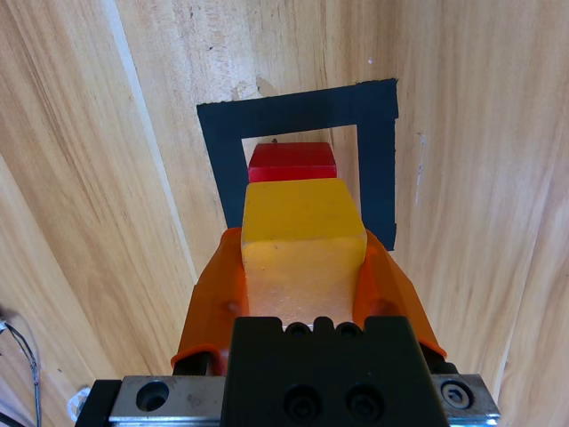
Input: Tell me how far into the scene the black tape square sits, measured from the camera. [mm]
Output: 181 millimetres.
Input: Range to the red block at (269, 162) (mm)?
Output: 161 millimetres.
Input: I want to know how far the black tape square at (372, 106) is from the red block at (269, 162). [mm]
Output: 65 millimetres.
